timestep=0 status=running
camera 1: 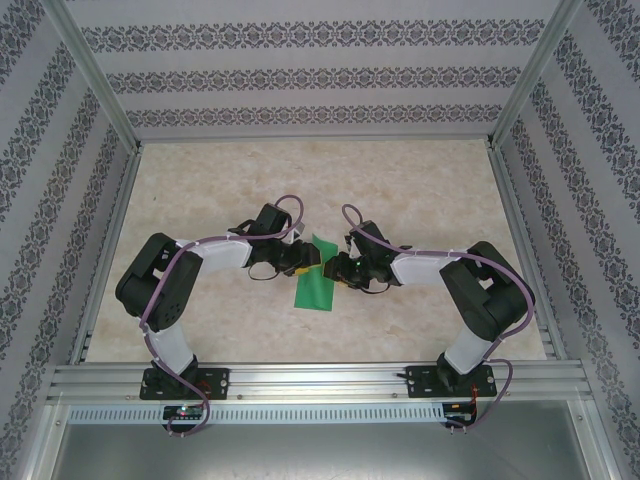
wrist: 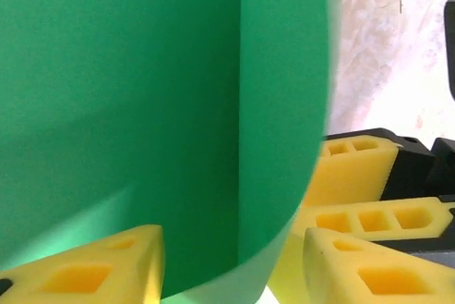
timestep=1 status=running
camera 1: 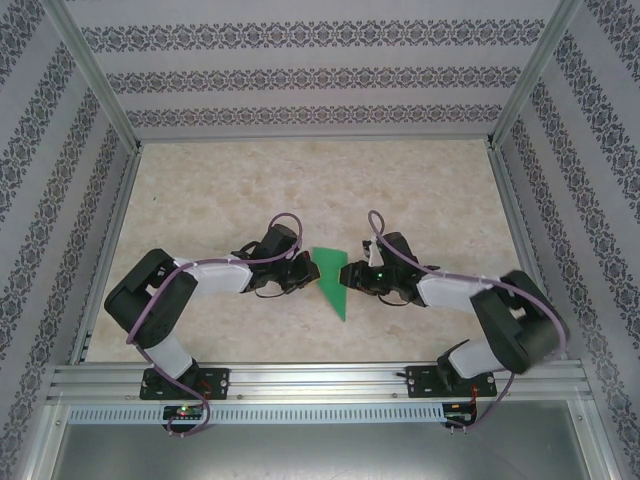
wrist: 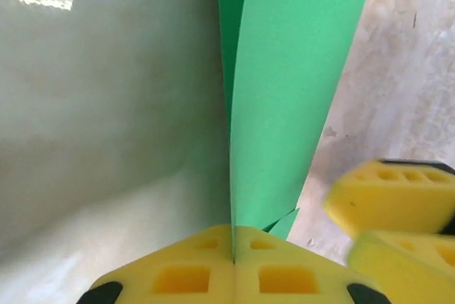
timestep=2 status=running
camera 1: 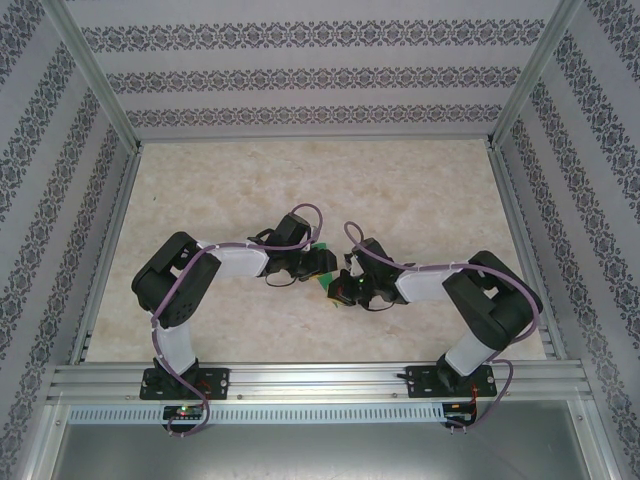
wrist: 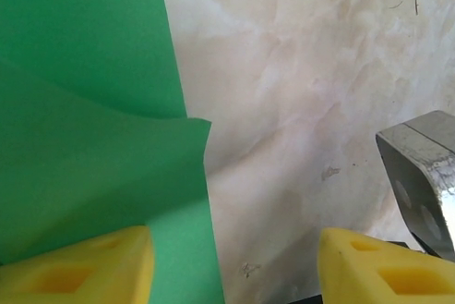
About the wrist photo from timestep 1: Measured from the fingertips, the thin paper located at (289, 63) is 5.7 centimetres away.
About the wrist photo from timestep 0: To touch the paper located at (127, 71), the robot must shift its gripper 2.9 centimetres left, 3.8 centimetres up and 2.4 centimetres forward.
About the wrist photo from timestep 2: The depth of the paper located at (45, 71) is 6.9 centimetres.
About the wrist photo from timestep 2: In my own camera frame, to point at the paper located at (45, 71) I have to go up.
